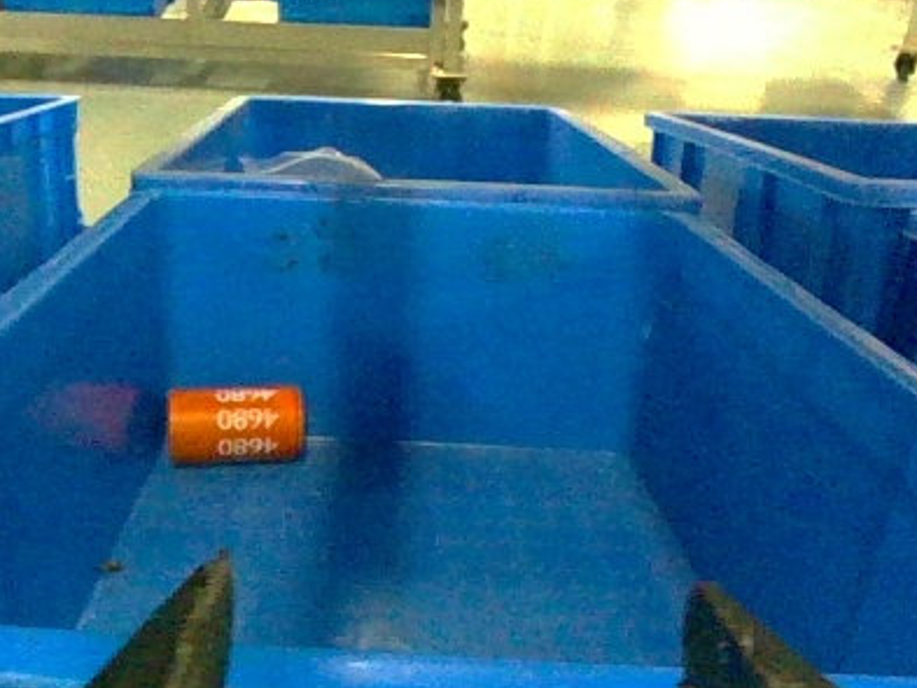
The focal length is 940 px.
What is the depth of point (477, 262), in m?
0.56
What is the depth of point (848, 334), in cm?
34.1
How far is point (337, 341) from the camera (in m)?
0.58
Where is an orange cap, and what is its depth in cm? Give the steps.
Location: (236, 423)
Opposite edges: (166, 428), (303, 423)
Apparent span = sqrt((303 - 166)^2 + (428 - 423)^2) = 137 px
Actual span: about 8.0 cm
Depth = focal length * actual span / apparent span = 940 * 8.0 / 137 = 54.9 cm
